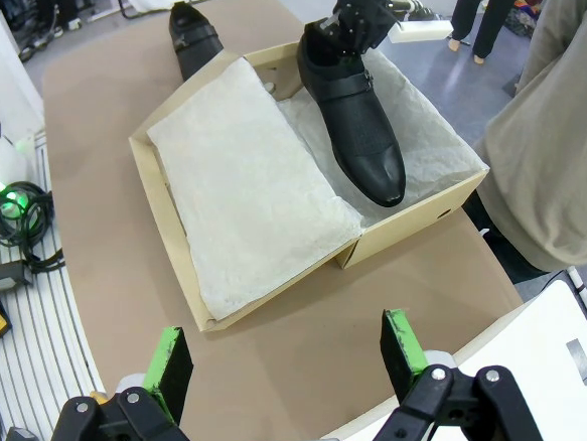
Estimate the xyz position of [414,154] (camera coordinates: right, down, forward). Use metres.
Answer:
(0.175, -0.096, 0.503)

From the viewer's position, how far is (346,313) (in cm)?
46.8

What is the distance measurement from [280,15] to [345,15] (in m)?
0.480

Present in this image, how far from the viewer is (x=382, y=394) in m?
0.421

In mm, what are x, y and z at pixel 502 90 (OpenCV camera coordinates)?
(1424, -893, 2093)

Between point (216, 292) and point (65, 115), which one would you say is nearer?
point (216, 292)

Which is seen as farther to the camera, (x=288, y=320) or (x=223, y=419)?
(x=288, y=320)

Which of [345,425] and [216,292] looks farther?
[216,292]

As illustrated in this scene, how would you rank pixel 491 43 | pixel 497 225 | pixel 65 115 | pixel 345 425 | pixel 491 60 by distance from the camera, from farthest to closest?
pixel 491 60 → pixel 491 43 → pixel 497 225 → pixel 65 115 → pixel 345 425

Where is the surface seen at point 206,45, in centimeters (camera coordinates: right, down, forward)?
(-15.6, -31.8, 60.0)

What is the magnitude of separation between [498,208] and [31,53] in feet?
10.164

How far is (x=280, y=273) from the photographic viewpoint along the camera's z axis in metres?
0.423

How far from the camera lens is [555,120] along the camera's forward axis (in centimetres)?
49.1

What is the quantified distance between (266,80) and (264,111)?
0.440 ft

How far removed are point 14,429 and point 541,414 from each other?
0.805 meters

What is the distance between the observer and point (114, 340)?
0.433 m

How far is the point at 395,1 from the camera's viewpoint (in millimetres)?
335

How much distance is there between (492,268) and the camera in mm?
506

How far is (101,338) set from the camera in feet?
1.419

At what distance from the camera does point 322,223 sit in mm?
408

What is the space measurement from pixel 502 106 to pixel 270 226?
7.294 feet

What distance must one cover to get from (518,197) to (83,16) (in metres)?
3.149

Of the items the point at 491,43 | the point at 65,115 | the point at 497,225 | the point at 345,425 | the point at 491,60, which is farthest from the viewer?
the point at 491,60
